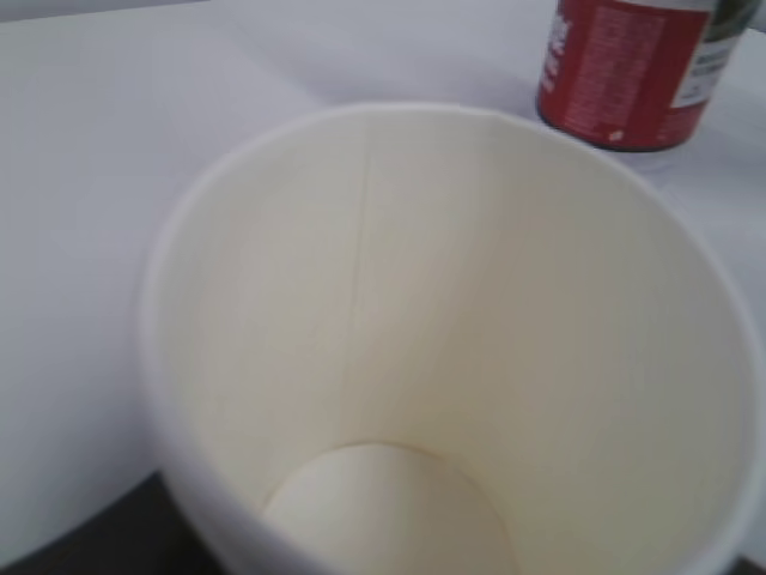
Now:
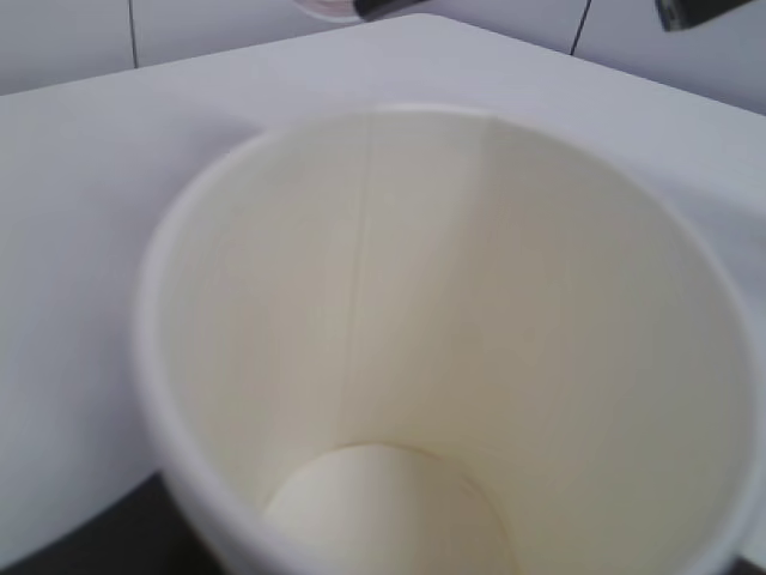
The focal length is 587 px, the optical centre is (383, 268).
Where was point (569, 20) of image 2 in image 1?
out of view
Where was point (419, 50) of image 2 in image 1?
out of view
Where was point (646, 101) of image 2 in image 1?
out of view
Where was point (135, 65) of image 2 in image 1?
out of view
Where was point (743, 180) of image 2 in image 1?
out of view
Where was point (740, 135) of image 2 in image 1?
out of view
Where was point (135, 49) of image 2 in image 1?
out of view
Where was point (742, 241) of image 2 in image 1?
out of view
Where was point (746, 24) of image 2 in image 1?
out of view
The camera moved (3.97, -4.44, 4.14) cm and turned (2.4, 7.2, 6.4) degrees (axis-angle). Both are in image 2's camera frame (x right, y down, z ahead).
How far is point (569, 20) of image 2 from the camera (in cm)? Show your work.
Match in image 1: out of view, so can't triangulate
Depth by eye ≈ 55.8 cm
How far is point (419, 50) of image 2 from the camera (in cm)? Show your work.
Match in image 1: out of view, so can't triangulate
Depth by eye ≈ 51.0 cm
